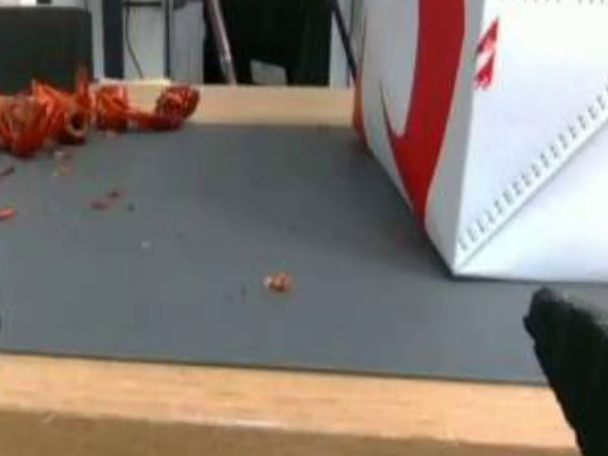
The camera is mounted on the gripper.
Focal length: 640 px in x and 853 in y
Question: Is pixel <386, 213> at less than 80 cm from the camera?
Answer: yes

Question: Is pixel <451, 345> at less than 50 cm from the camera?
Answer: yes

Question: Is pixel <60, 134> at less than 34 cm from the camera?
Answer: no

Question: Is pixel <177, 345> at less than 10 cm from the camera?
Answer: no

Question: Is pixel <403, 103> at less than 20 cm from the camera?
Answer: no

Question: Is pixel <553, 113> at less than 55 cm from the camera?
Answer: yes

